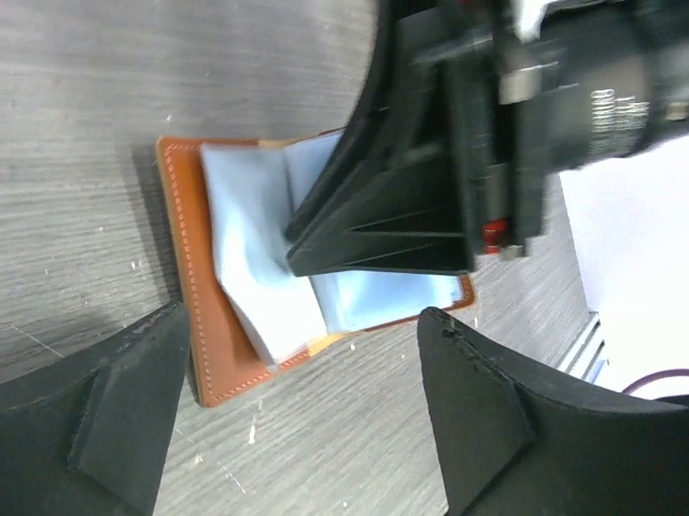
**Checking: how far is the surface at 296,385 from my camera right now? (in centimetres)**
21.7 centimetres.

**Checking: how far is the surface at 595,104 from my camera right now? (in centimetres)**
14.6 centimetres.

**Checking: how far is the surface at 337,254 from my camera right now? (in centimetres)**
19.8 centimetres.

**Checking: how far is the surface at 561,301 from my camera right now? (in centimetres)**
56.7 centimetres.

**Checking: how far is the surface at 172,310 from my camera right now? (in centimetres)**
13.5 centimetres.

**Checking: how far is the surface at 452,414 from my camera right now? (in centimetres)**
11.4 centimetres.

